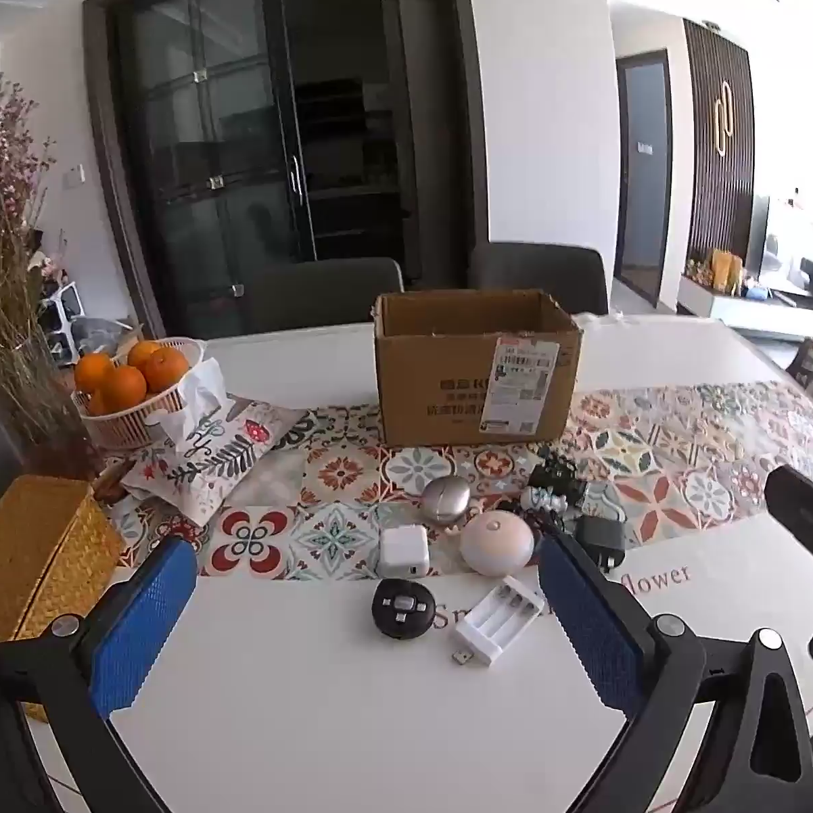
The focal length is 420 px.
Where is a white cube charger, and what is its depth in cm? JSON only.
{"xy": [404, 545], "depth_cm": 37.6}
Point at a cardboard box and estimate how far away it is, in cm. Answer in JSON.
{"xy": [437, 340], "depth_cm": 43.2}
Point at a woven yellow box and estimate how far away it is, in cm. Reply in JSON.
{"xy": [42, 554], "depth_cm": 30.4}
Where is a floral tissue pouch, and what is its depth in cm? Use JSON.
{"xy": [193, 475], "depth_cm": 43.8}
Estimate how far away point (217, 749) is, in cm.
24.7
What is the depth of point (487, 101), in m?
1.167
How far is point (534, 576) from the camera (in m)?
0.358
